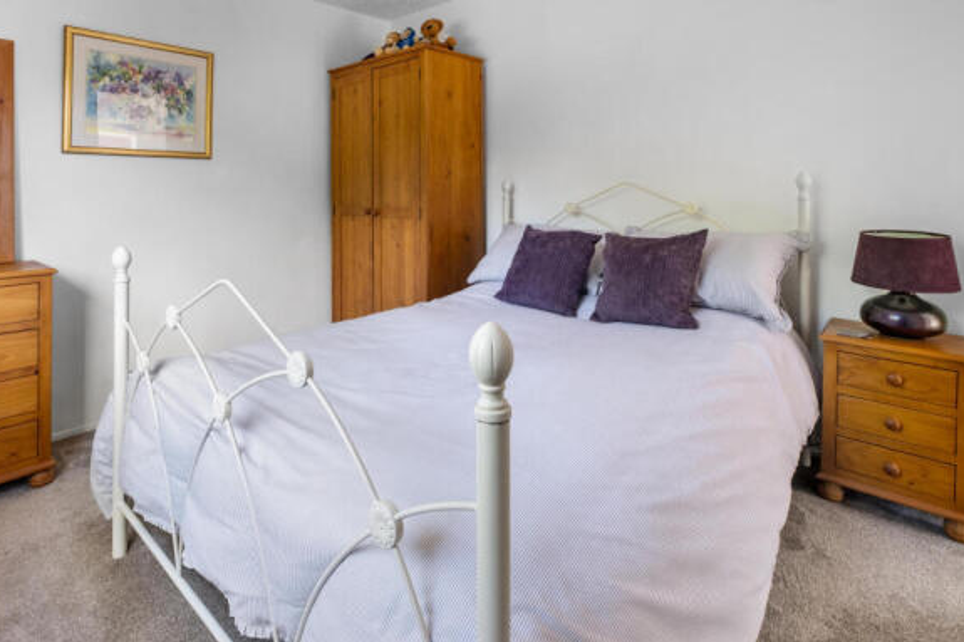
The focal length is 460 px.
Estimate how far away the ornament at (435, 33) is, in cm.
270.0
